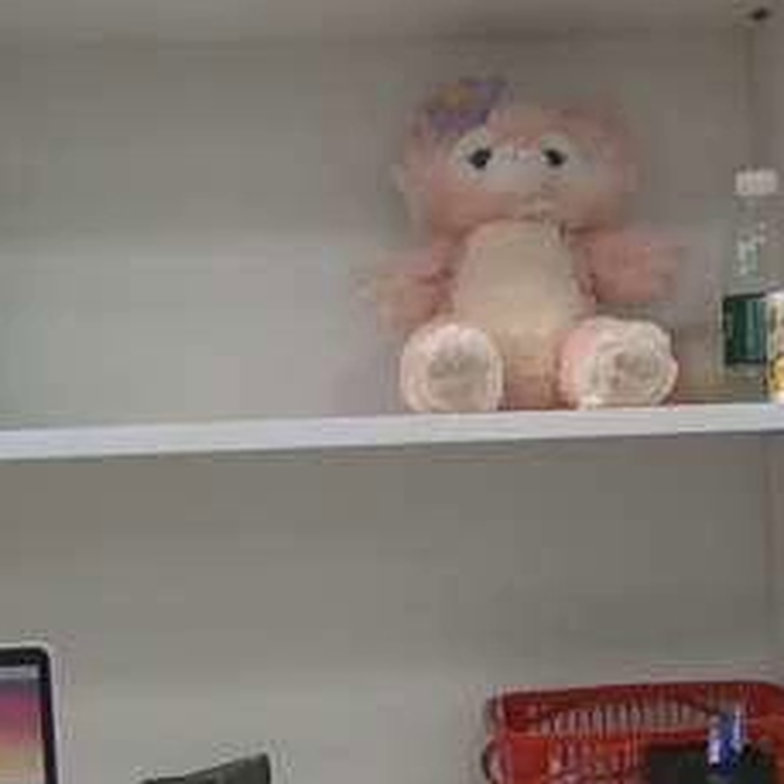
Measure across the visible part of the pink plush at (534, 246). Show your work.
Actual span ~ 18.9 cm
Edge pixels: (426, 246), (672, 246)
Span in the image = 672 - 426 = 246 px
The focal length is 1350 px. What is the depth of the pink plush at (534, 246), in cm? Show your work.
Distance = focal length * actual span / span in the image = 1350 * 18.9 / 246 = 103.7 cm
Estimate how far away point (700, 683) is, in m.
1.150
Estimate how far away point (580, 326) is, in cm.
98.8
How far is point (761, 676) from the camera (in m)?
1.164
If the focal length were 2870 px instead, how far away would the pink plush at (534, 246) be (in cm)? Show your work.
Distance = focal length * actual span / span in the image = 2870 * 18.9 / 246 = 220.5 cm
